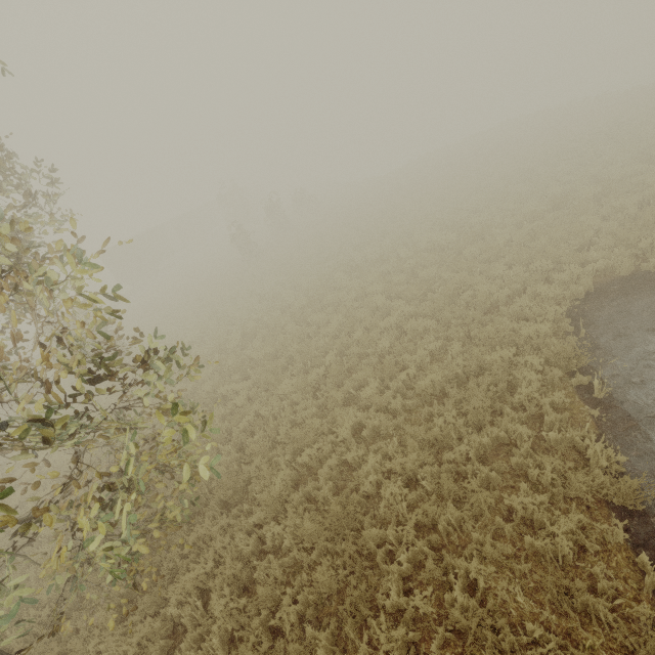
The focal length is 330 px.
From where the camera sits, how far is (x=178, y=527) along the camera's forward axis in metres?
4.77

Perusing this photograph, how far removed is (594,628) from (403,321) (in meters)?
7.48

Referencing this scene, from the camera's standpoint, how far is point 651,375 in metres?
6.21

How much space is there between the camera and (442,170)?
28.2 metres

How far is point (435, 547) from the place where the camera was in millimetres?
5121

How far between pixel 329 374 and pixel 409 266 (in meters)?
6.96

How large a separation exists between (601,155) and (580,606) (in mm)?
20030

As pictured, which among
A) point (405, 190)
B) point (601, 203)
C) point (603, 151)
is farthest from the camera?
point (405, 190)

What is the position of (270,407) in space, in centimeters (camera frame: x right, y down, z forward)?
(-161, 228, 930)

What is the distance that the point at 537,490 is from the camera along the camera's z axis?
523 centimetres

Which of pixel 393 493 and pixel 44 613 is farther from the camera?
pixel 44 613

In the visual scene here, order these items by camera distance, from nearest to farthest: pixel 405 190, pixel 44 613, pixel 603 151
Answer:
pixel 44 613 < pixel 603 151 < pixel 405 190

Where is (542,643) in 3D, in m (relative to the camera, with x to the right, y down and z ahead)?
(2.54, 3.73, 3.87)

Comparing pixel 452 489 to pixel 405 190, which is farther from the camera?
pixel 405 190

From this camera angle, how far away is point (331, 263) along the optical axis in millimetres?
17969

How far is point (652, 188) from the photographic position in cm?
1074

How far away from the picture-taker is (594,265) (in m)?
8.98

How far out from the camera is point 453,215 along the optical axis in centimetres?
1655

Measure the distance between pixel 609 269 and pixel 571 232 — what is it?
2.87m

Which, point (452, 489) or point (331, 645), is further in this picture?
point (452, 489)
